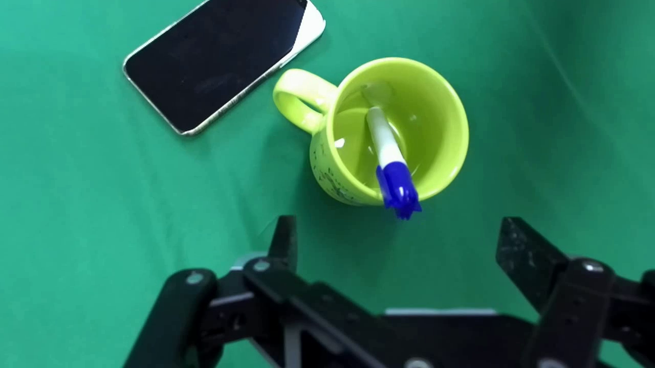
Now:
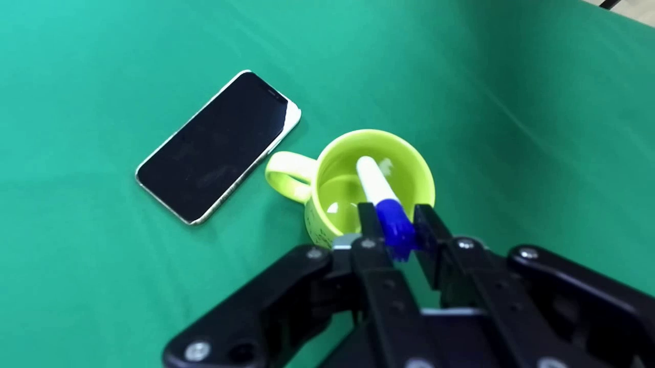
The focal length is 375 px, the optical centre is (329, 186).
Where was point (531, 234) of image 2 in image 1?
[549, 206]
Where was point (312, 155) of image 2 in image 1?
[330, 78]
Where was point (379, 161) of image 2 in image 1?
[408, 101]
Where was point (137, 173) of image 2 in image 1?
[125, 64]
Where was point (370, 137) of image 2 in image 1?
[405, 69]
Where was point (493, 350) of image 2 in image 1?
on the gripper
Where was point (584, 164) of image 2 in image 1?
[625, 141]
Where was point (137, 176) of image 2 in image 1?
[125, 67]
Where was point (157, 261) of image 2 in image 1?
[141, 170]
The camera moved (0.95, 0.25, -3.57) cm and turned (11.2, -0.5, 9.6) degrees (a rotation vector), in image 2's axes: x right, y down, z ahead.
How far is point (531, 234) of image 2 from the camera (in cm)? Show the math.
Match in image 1: (549, 206)
Lens distortion: small
With the camera's turn undone = (549, 206) rotated by (-11.2, 0.5, -9.6) degrees = (564, 242)
Parallax in x = 564 − 531 = 33 px
Pixels from centre = 564 − 329 = 235 px
Depth = (focal length × move right − pixels from centre × move ahead) / parallax = (375 × 0.95 − 235 × (-3.57)) / 33 = (356.25 − (-838.95)) / 33 = 1195.2 / 33 = 36.2 cm
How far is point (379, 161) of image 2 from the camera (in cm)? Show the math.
Match in image 1: (408, 101)
Lens distortion: small
With the camera's turn undone = (408, 101) rotated by (-11.2, 0.5, -9.6) degrees = (400, 163)
Parallax in x = 400 − 379 = 21 px
Pixels from centre = 400 − 329 = 71 px
Depth = (focal length × move right − pixels from centre × move ahead) / parallax = (375 × 0.95 − 71 × (-3.57)) / 21 = (356.25 − (-253.47)) / 21 = 609.72 / 21 = 29.0 cm
